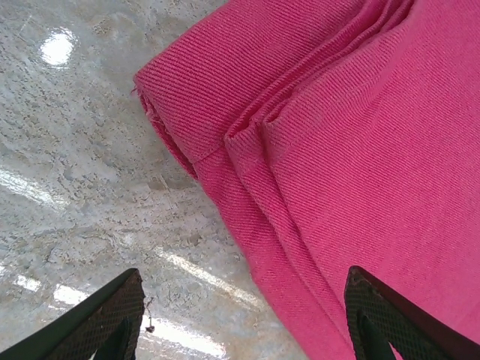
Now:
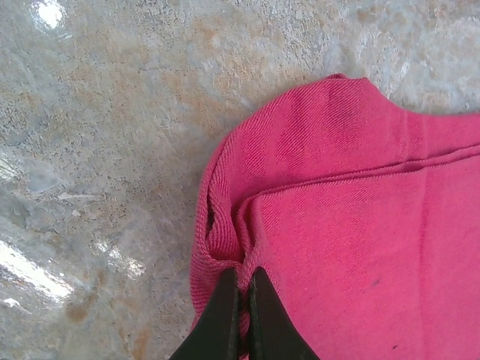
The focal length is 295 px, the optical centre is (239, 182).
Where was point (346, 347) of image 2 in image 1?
out of view
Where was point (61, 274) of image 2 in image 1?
out of view
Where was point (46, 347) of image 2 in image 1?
out of view
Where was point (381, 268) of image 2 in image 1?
out of view
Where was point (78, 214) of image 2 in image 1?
out of view
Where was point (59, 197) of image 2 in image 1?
out of view
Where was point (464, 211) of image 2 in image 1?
out of view
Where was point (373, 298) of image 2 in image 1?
out of view
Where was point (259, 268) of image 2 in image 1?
on the gripper
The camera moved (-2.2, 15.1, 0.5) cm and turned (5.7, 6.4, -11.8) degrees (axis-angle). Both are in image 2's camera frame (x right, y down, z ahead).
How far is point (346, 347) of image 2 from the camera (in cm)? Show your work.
Match in image 1: out of view, so can't triangulate
Depth ≈ 22.0 cm
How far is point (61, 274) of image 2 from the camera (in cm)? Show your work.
Match in image 1: out of view, so can't triangulate
Depth ≈ 14.2 cm
